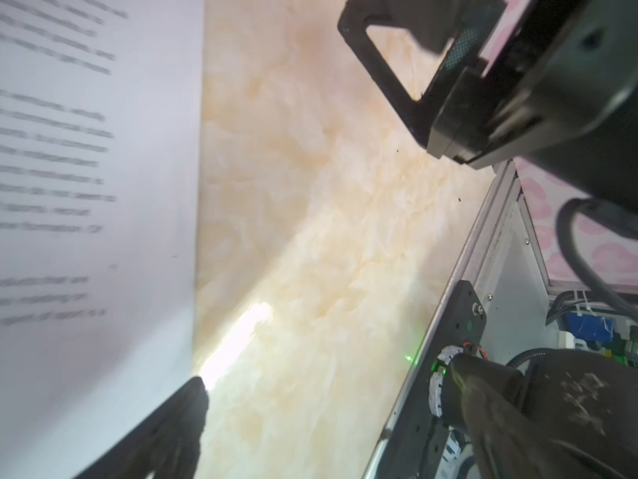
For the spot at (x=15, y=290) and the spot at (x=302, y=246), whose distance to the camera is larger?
the spot at (x=302, y=246)
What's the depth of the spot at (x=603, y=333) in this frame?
483 millimetres
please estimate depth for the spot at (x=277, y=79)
165 millimetres
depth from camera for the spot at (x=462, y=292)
278 millimetres
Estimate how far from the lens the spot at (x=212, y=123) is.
143 millimetres
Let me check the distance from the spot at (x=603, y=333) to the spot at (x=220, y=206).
713 millimetres
